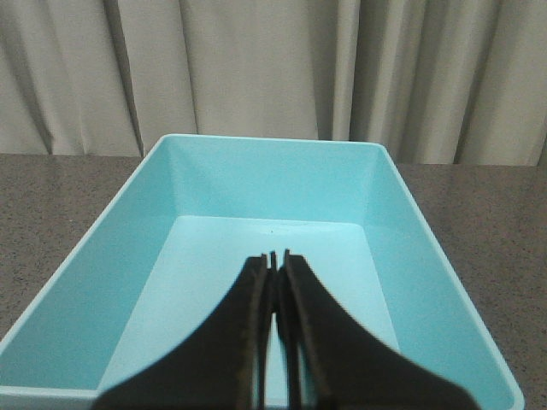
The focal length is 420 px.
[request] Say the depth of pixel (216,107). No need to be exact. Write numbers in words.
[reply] twenty-five inches
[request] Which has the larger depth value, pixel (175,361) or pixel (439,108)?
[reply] pixel (439,108)
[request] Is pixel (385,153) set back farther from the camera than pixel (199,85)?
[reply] nope
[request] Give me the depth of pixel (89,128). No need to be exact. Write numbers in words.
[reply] twenty-five inches
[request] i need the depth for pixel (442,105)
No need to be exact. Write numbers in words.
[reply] twenty-five inches
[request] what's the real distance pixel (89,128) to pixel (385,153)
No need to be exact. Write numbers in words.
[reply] seventeen inches
